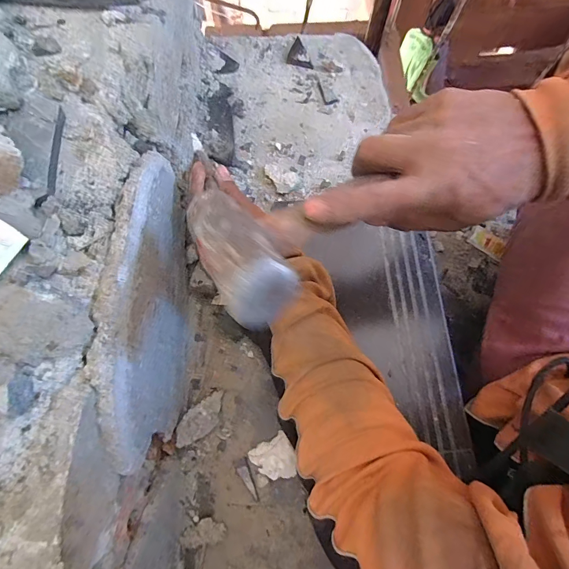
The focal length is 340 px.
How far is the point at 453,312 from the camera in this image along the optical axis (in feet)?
1.849

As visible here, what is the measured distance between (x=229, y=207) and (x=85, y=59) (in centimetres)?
17.8

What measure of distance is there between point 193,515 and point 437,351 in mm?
300

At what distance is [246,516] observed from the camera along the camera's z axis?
325mm

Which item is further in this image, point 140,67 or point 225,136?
point 225,136

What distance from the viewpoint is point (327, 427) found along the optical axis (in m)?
0.285

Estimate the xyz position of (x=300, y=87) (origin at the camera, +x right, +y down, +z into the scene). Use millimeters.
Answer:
(24, -284, 494)

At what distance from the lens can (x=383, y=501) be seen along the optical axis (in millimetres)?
237

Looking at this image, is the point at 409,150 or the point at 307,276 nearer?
the point at 409,150

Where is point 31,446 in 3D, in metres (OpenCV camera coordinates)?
(-0.138, 0.089, 0.188)

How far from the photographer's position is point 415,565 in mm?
189

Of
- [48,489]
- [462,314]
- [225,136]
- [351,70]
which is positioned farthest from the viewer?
[462,314]

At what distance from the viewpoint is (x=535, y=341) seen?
0.394m

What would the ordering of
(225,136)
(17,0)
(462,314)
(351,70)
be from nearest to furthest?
1. (17,0)
2. (225,136)
3. (351,70)
4. (462,314)

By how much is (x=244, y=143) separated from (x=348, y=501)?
0.422 meters

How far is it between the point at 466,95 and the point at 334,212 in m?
0.106

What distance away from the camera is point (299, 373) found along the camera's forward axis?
12.03 inches

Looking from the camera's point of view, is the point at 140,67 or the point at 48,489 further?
the point at 140,67

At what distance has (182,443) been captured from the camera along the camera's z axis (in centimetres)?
33.0

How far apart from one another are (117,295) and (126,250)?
0.033 metres

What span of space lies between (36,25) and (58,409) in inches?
11.87

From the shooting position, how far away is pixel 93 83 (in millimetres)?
265

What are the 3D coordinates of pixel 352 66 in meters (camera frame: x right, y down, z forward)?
(0.100, -0.322, 0.507)
